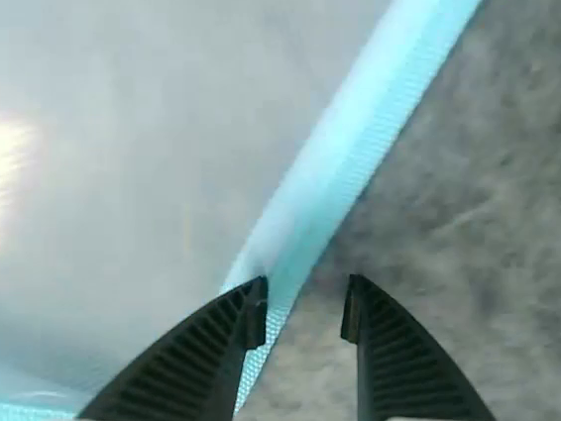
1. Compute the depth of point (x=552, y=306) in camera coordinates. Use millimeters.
123 millimeters
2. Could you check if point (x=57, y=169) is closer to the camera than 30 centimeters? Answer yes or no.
yes
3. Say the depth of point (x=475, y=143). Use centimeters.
11.1 centimeters
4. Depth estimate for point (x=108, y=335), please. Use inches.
5.1 inches
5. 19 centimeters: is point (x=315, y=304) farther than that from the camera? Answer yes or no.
no
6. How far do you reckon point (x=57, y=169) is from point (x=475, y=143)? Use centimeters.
10.6 centimeters
